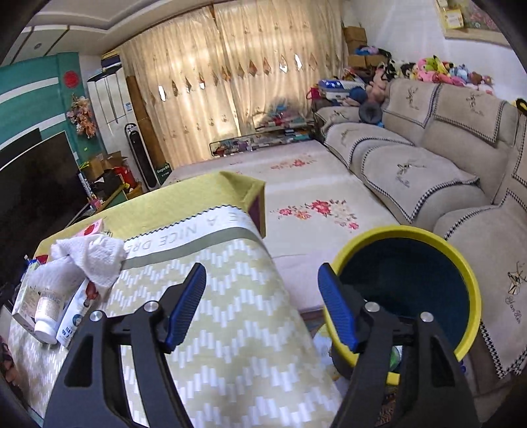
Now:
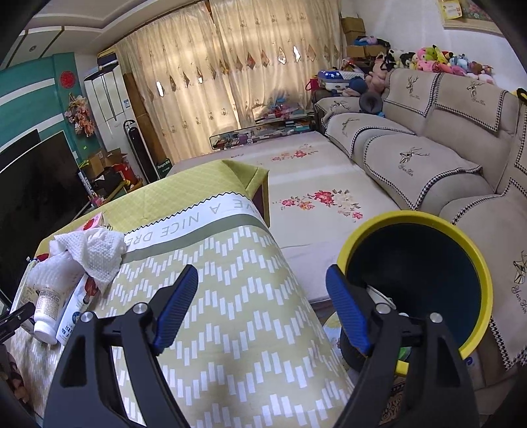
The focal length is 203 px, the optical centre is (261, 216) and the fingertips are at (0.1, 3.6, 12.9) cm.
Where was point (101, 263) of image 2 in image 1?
[102, 269]
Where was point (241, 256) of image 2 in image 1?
[235, 268]
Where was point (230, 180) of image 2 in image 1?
[227, 193]
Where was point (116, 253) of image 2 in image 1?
[116, 259]
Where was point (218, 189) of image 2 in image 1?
[215, 201]
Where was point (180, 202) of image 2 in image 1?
[179, 212]
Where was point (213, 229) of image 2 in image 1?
[209, 241]
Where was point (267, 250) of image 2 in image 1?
[260, 262]
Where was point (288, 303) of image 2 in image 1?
[277, 313]
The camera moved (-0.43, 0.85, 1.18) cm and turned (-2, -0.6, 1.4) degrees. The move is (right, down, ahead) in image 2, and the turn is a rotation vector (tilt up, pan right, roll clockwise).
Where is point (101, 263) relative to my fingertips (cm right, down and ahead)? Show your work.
Same point in image 1: (102, 269)
Lens distortion: too large to triangulate
Depth ≈ 19.3 cm
Right of the camera ≈ -20.2 cm
Down from the camera ≈ 6.1 cm
From the fingertips = (right, down, depth) - fingertips = (-20.2, 6.1, 19.3) - (0.1, 3.6, 12.9) = (-20.3, 2.5, 6.4) cm
Would closing now pinch that exact spot? no
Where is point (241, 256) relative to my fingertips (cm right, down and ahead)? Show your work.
Same point in image 1: (235, 268)
Lens distortion: small
With the camera's turn undone = (235, 268) rotated by (2, 0.6, -1.4) degrees = (239, 261)
Parallax in y = 261 - 256 = 5 px, too small to triangulate
Depth ≈ 19.9 cm
Right of the camera = (x - centre x) * depth / focal length = (241 - 261) * 19.9 / 203 = -2.0 cm
Down from the camera = (y - centre y) * depth / focal length = (256 - 216) * 19.9 / 203 = 3.9 cm
From the fingertips = (right, down, depth) - fingertips = (-2.0, 3.9, 19.9) - (0.1, 3.6, 12.9) = (-2.1, 0.3, 7.0) cm
Would closing now pinch that exact spot? no
